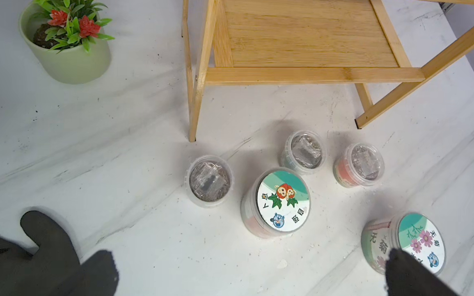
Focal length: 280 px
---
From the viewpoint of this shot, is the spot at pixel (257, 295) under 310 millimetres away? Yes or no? No.
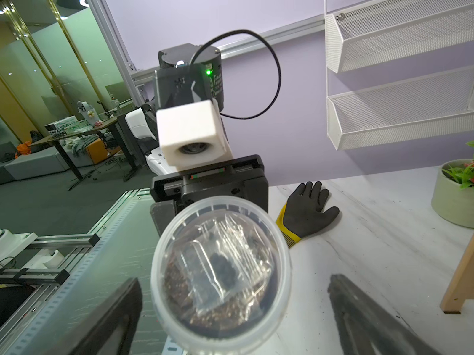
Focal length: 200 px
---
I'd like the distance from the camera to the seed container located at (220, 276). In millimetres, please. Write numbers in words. Ninety-eight millimetres.
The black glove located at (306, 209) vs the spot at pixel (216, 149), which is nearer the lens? The spot at pixel (216, 149).
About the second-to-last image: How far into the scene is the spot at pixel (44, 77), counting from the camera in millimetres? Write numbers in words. Four hundred sixty-four millimetres.
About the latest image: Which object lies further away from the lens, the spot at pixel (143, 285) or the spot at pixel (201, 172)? The spot at pixel (143, 285).
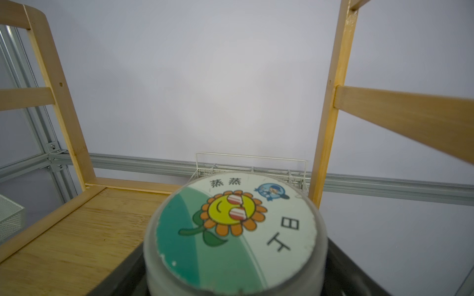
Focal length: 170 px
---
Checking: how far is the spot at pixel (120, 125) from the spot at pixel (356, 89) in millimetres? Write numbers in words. Five hundred twenty-four millimetres.
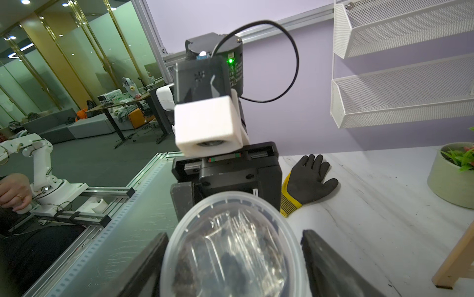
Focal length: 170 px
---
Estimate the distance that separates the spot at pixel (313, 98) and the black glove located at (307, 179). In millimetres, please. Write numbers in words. Two hundred fifty-one millimetres.
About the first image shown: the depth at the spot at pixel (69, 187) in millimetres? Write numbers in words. Four hundred twenty-four millimetres.
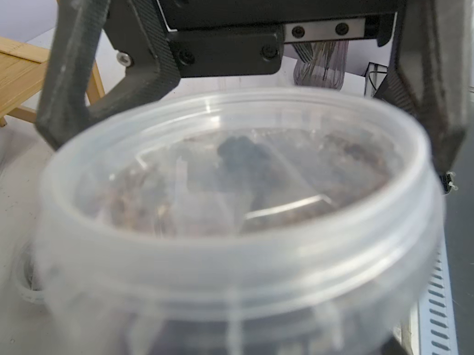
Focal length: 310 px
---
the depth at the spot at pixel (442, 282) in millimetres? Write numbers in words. Three hundred seventy-six millimetres.
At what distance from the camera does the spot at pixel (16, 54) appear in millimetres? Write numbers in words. Three hundred twenty-nine millimetres.
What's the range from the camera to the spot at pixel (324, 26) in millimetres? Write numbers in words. One hundred thirty millimetres.
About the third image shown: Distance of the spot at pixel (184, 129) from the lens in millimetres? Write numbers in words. Four hundred twenty-four millimetres.
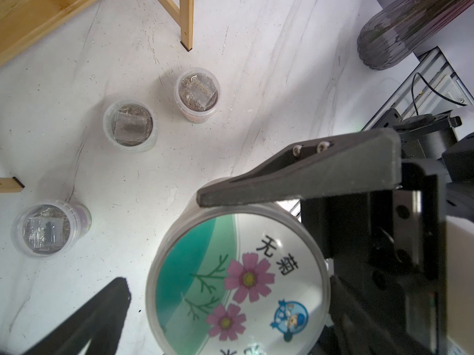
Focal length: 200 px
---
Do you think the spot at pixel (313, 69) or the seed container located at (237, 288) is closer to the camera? The seed container located at (237, 288).
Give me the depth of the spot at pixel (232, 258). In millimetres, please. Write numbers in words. Eighty-seven millimetres.
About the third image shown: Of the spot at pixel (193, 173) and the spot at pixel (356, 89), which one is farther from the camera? The spot at pixel (193, 173).
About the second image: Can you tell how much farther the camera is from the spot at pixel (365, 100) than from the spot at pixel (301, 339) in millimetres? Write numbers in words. One hundred ninety-two millimetres.
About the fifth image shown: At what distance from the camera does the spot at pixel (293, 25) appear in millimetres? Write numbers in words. One hundred thirty-three millimetres.
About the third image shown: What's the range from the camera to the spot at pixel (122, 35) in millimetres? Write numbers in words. Three hundred seventy-three millimetres.
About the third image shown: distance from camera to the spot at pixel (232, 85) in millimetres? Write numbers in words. Three hundred sixty-five millimetres.
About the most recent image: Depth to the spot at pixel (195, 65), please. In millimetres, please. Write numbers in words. Three hundred sixty-two millimetres.
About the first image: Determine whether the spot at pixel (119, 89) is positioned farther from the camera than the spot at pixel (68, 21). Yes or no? Yes.
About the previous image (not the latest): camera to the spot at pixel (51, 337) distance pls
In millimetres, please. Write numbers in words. Three hundred thirty-eight millimetres.
